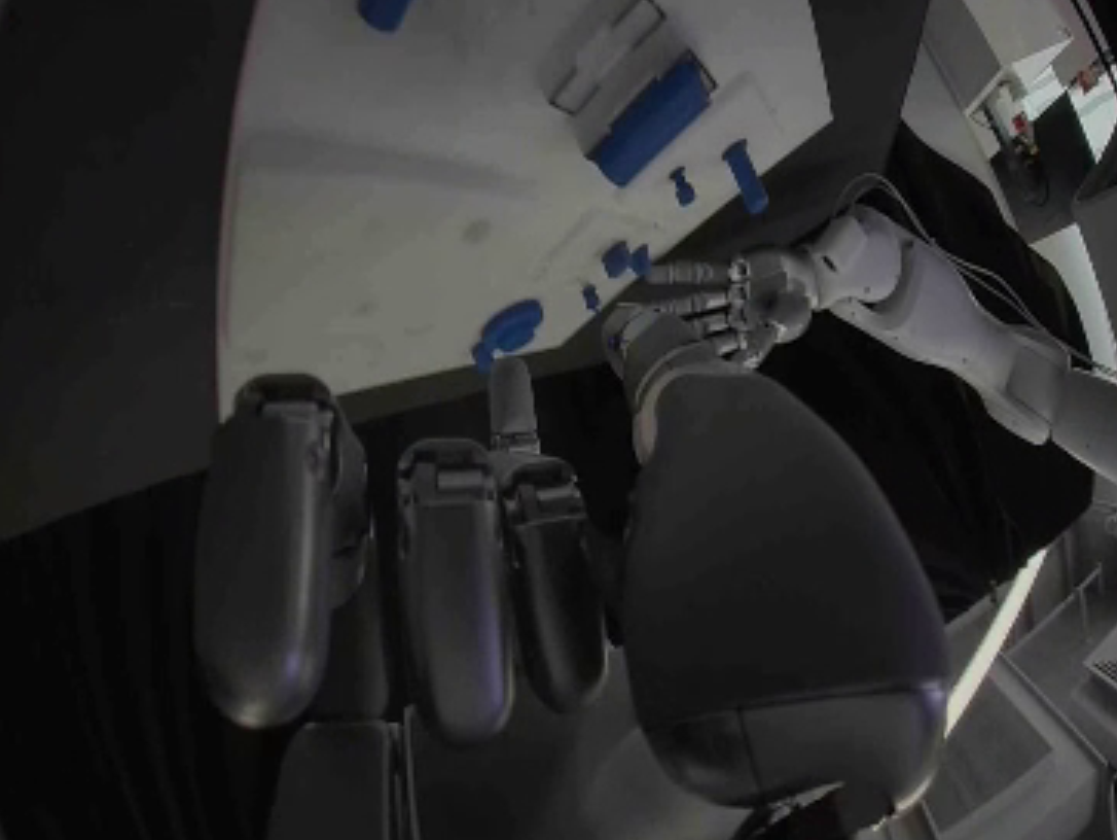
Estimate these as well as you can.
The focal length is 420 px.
the block measured width: 1.0 inches
est. distance the block to the board: 2.8 inches
the block estimated length: 2.4 inches
greater camera distance (the board, the block): The block
